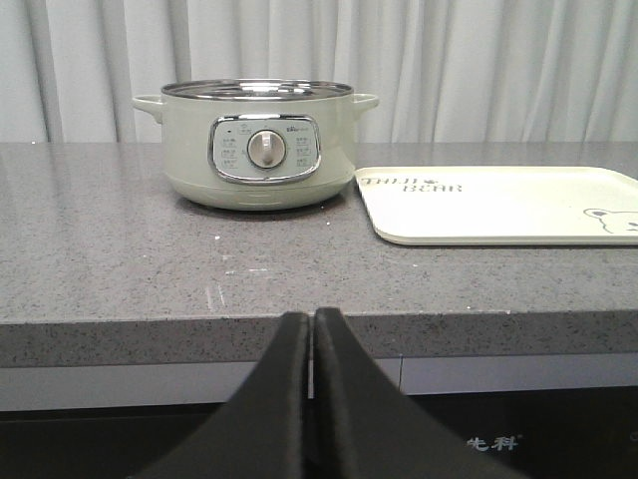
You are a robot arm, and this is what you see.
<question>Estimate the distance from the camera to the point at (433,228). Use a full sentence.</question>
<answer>The point at (433,228) has a depth from the camera of 20.5in.</answer>
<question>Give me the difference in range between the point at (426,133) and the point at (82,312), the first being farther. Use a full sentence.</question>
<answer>Relative to the point at (82,312), the point at (426,133) is further back by 24.5in.</answer>
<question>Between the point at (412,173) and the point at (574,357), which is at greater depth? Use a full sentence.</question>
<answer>Depth comparison of the point at (412,173) and the point at (574,357): the farther is the point at (412,173).</answer>
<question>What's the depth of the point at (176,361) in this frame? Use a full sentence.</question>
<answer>Seen from the camera, the point at (176,361) lies at a depth of 15.2in.</answer>
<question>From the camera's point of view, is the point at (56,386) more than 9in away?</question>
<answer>Yep</answer>
